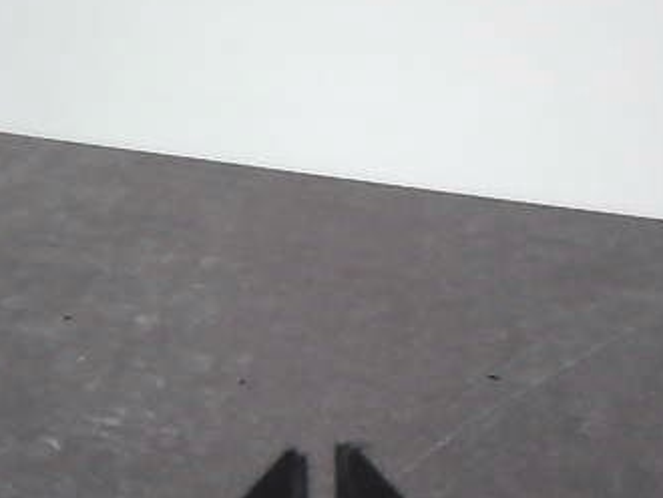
From where this photo was taken, how far away is the spot at pixel 619,276 (centimeters)? Leave out the unit.
62.0
Depth-wise, which is further back, the spot at pixel 17,474 or the spot at pixel 270,221?
spot at pixel 270,221
What depth does the camera see the spot at pixel 370,39 at (centimeters)? Leave out the unit.
70.1
Estimate the true distance between the spot at pixel 169,199 and the spot at pixel 370,39. (Unit: centimeters) Leave out the unit.
19.9
Could you estimate how far the spot at pixel 169,199 is from the camera (centimeters)? Leave out the unit.
65.1
the camera and the spot at pixel 376,304 less than 38 centimeters apart? Answer yes or no.
no
Please tell me the depth of the spot at pixel 360,111 as seen from the camera. (Unit: centimeters) Leave out the unit.
72.3
Quick check: how far is the spot at pixel 17,474 from the spot at pixel 270,221 (centimeters)? Leave out the unit.
31.0
